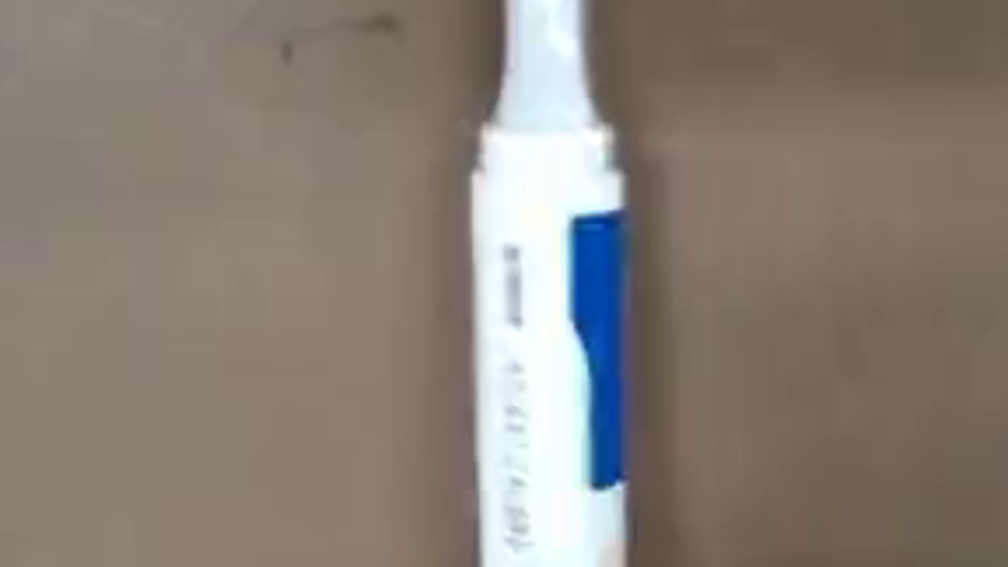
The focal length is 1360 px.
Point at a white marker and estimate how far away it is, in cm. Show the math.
Pixel: (551, 502)
Endpoints: (477, 520), (624, 518)
Span in the image = √((624 - 477)² + (520 - 518)²) = 147 px
Physical span ≈ 1.5 cm
Distance = focal length · physical span / span in the image = 1360 · 1.5 / 147 = 13.9 cm
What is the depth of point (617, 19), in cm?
13.8
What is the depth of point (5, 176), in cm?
14.2
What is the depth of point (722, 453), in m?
0.15
